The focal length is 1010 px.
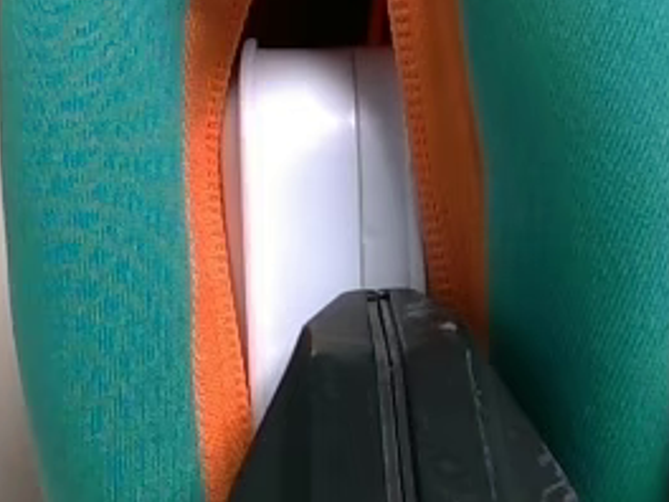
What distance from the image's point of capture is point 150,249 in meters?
0.113

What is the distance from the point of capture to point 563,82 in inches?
4.18

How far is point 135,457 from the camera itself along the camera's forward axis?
11.3cm

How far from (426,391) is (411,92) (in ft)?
0.126

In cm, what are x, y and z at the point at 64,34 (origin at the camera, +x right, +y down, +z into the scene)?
(-3.1, -2.4, 11.3)

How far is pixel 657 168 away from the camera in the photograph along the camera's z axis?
0.105m

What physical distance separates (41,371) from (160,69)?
3.8cm

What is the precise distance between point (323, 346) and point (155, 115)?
3.4cm

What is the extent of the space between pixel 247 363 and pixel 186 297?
0.011 meters

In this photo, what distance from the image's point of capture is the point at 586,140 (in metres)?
0.106

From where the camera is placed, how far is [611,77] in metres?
0.104

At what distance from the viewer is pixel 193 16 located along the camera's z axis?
4.63 inches

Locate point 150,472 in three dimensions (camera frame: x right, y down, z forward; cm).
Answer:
(-2.1, 2.6, 11.3)

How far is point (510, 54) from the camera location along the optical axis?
0.109 meters

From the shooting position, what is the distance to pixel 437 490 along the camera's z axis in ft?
0.271

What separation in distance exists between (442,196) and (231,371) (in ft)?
0.105

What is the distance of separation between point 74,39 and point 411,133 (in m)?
0.040

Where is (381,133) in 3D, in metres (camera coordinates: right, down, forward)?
(0.006, -0.014, 0.121)
